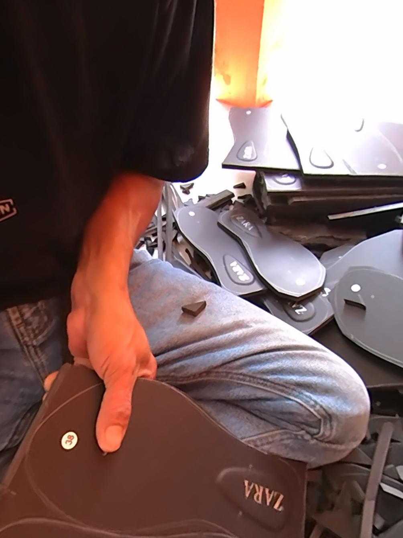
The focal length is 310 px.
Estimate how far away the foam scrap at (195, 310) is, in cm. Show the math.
Edge pixels: (181, 310), (206, 303)
Real span ≈ 3.0 cm
Span in pixels = √((206 − 181)² + (310 − 303)²) = 26 px
Distance from the camera = focal length × real span / span in pixels = 310 × 3.0 / 26 = 35.8 cm
